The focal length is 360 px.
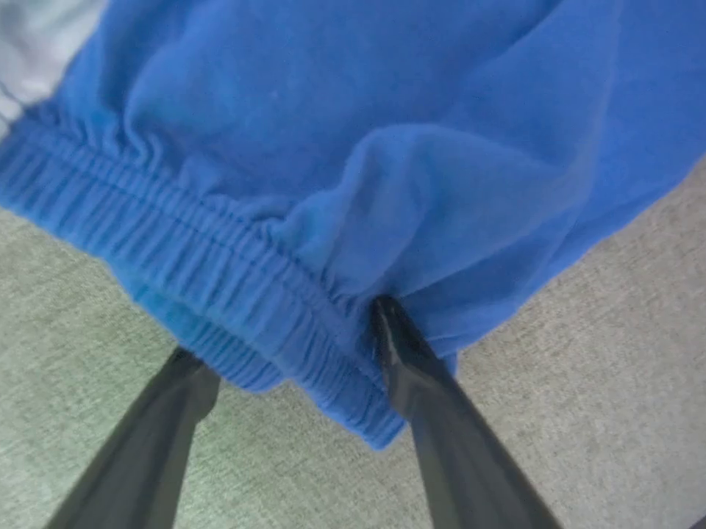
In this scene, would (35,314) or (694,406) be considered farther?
(694,406)

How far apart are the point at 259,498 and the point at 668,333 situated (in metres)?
0.14

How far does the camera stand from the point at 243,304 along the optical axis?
0.250 ft

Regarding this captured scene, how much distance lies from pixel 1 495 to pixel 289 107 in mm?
137

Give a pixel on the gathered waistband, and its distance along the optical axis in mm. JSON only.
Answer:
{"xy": [198, 243], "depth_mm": 76}

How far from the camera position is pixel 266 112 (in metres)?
0.08

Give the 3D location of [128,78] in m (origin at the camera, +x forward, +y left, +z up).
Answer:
(0.073, 0.050, 0.041)

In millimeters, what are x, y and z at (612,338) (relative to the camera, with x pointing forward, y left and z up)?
(124, -83, -24)

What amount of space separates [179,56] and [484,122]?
0.08 metres

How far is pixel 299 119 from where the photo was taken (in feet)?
0.28

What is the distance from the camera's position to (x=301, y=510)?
11.2 centimetres

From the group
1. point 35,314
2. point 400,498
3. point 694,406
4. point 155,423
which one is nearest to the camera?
point 155,423

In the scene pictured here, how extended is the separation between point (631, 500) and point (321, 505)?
127 mm

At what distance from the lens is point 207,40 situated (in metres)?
0.07

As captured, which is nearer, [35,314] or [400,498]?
[35,314]

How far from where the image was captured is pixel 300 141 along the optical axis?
8.7 cm

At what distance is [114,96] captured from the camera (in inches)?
2.86

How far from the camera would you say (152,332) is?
0.09 metres
